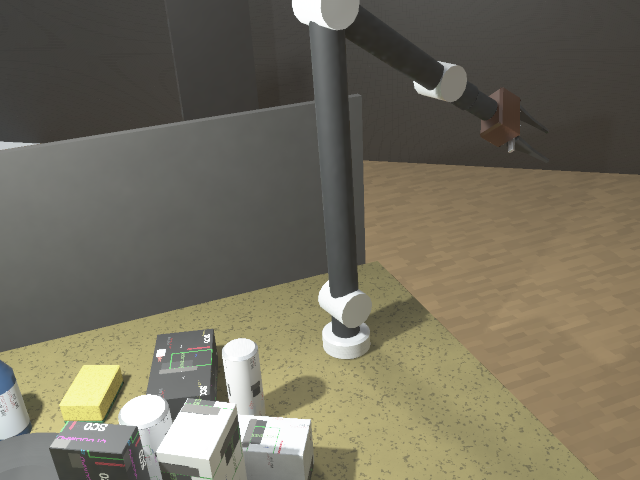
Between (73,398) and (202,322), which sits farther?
(202,322)

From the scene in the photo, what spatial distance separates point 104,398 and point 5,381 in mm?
148

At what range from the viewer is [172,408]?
95.0 cm

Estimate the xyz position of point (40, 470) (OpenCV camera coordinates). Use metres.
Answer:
(-0.402, 0.331, 0.910)

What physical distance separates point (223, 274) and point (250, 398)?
48.4 centimetres

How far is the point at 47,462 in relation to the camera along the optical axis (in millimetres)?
921

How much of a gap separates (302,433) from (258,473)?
0.08 m

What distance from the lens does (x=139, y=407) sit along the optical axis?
0.84 metres

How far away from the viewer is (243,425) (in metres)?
0.86

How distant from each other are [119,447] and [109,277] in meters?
0.67

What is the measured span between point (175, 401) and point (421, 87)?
68.3 cm

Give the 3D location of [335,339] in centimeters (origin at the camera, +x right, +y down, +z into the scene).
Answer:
(2.7, 17.2, 110.3)

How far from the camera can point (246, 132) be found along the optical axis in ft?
4.18

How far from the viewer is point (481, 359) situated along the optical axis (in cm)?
230.1

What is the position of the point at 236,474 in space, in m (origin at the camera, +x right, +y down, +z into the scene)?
(-0.103, 0.288, 0.783)

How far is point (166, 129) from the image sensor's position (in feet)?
3.98

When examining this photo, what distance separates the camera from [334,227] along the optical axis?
3.303 ft

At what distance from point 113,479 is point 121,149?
682mm

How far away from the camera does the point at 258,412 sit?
96.4 cm
